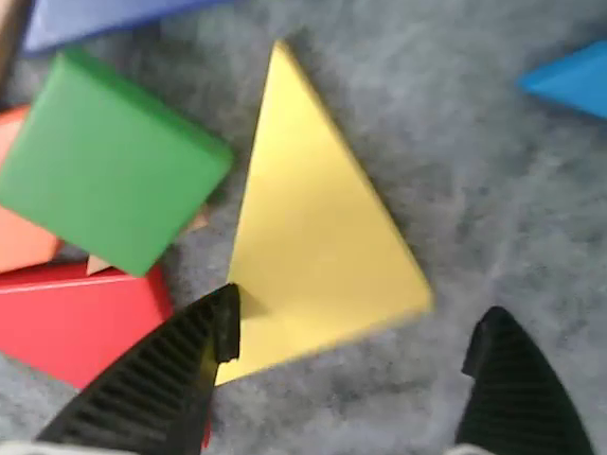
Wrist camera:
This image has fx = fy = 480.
distance from camera to the green square in centimetres? Reply in plain English.
Answer:
The camera is 9.9 cm from the green square.
Q: distance between the yellow triangle near (325, 272) and the green square near (106, 168) in centimetres? Reply in plain English.
Answer:
About 5.8 cm, straight-line.
Width across the green square, please. [centimetres] Reply in plain English.
Answer:
Roughly 3.8 cm.
